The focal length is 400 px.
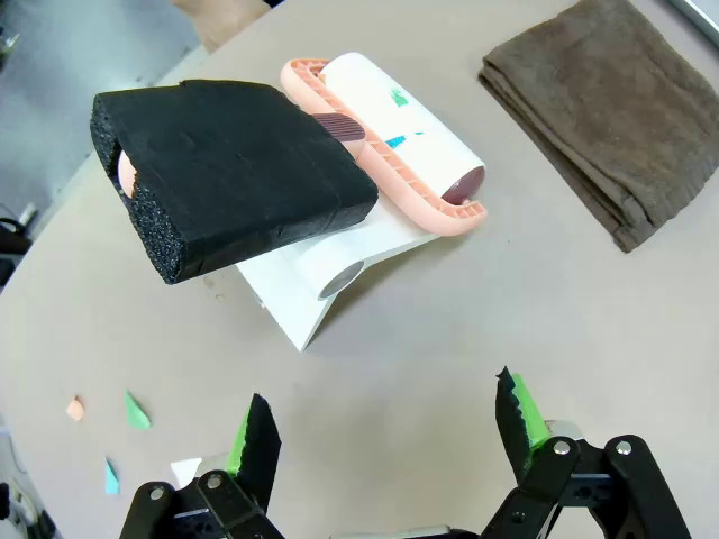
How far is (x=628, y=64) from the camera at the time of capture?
228 millimetres

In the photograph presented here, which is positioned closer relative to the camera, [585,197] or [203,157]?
[203,157]

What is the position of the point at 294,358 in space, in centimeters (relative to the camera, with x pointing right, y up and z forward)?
(-4.5, -4.2, 24.7)

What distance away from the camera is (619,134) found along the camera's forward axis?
0.222 m

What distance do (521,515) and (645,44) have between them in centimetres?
35.5

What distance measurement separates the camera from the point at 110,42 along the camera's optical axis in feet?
3.034

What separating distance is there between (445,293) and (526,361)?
64 mm

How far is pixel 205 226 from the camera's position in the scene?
0.103m

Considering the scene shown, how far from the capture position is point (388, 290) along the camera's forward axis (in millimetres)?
244

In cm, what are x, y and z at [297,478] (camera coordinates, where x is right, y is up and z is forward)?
(-4.5, -12.1, 23.9)

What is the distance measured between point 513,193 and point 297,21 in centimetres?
22.1

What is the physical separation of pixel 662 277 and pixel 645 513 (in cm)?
21.6

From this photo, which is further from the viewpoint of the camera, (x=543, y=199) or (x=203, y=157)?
(x=543, y=199)

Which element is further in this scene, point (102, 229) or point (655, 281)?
point (102, 229)

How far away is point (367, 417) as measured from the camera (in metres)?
0.237

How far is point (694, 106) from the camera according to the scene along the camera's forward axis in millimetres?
212

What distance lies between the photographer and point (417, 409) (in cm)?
23.4

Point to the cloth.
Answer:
(607, 112)
